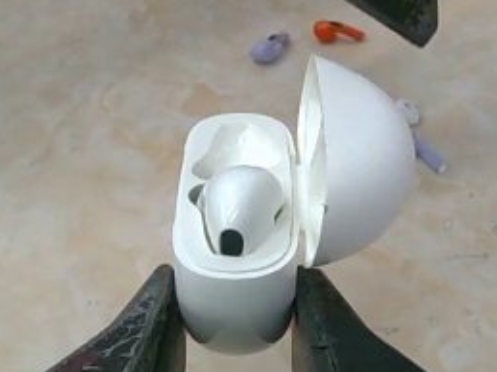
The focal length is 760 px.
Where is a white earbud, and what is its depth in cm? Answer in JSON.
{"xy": [242, 194], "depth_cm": 11.9}
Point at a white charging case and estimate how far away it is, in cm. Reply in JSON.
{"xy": [346, 173], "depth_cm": 11.2}
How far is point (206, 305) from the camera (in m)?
0.119
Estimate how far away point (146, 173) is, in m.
0.415
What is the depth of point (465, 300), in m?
0.335
